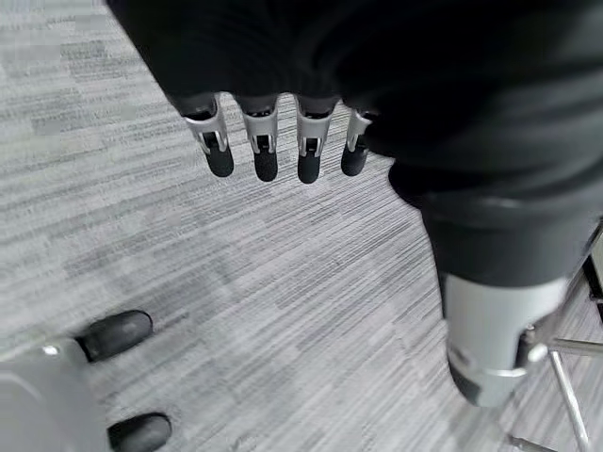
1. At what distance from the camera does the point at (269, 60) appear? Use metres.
0.068
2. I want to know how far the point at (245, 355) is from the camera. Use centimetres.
64.4
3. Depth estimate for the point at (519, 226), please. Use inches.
2.0
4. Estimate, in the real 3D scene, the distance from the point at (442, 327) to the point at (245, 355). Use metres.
0.666
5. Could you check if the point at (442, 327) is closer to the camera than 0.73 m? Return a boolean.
false
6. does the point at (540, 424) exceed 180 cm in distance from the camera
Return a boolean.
false
